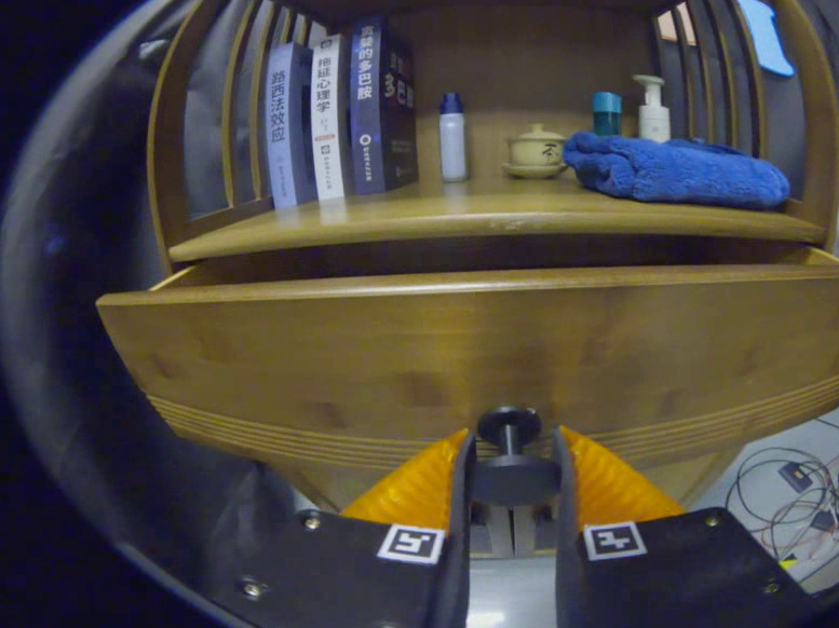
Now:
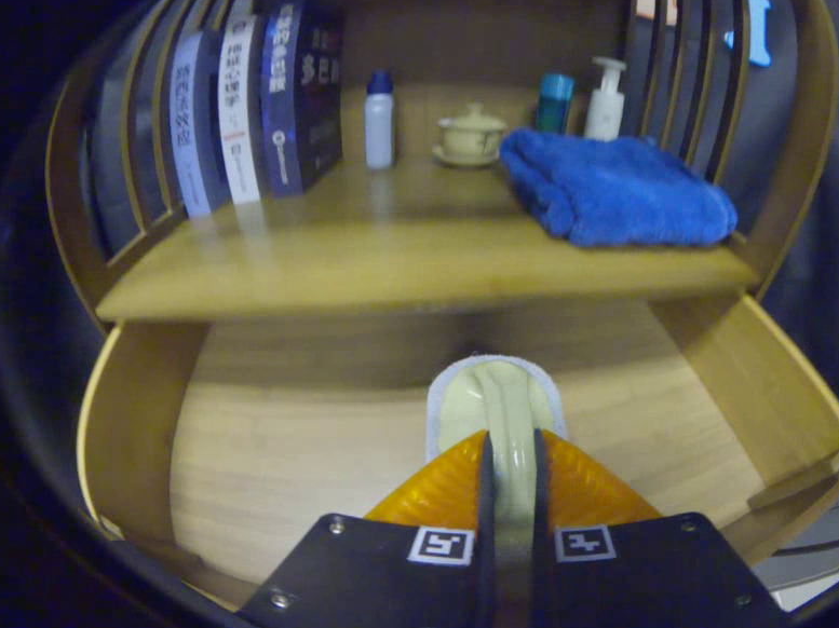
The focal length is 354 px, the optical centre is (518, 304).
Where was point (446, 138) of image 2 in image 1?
[513, 150]
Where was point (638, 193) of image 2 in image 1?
[688, 153]
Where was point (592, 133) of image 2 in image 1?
[645, 137]
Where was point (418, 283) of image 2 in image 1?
[491, 211]
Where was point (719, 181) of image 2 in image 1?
[764, 158]
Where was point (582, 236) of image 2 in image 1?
[644, 187]
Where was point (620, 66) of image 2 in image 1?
[658, 81]
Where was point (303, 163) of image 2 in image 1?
[386, 166]
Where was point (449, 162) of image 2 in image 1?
[518, 172]
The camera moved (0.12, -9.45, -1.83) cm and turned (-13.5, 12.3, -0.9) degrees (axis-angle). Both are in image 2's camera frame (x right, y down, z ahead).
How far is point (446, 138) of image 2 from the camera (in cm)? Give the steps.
In image 1: (513, 150)
Lens distortion: too large to triangulate
Depth ≈ 34.2 cm
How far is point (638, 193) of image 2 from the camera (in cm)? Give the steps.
In image 1: (688, 153)
Lens distortion: too large to triangulate
Depth ≈ 23.2 cm
